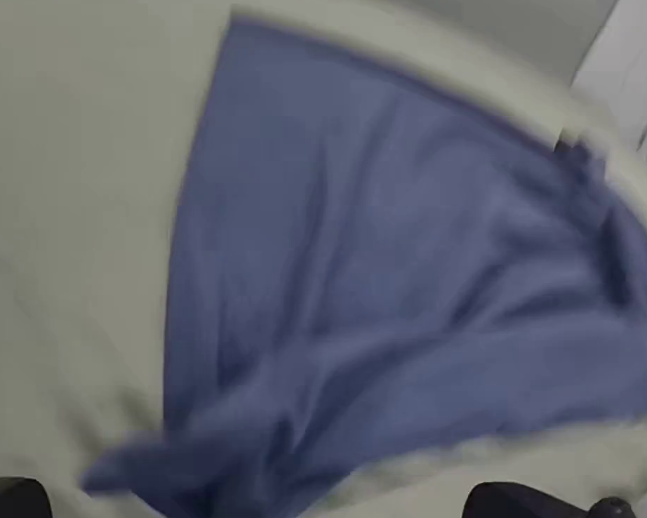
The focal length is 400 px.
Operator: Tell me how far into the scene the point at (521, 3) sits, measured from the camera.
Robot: around 137.8 centimeters
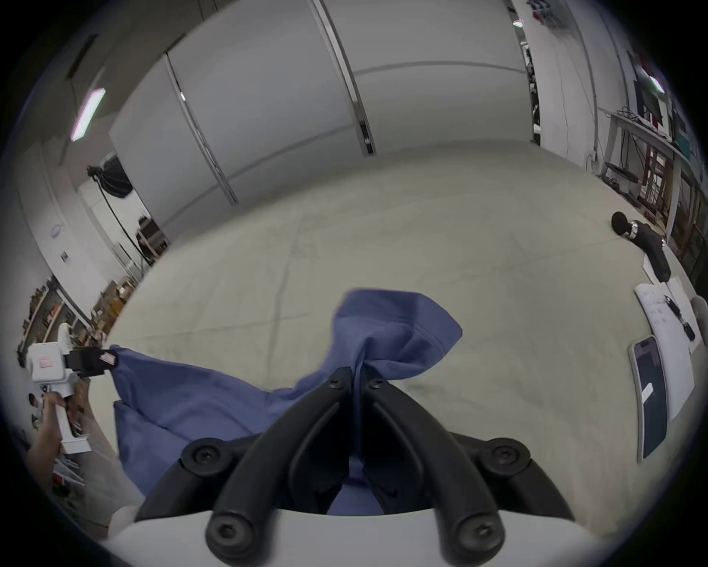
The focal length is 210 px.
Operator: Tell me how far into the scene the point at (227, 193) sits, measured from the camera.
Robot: around 124.7 centimeters
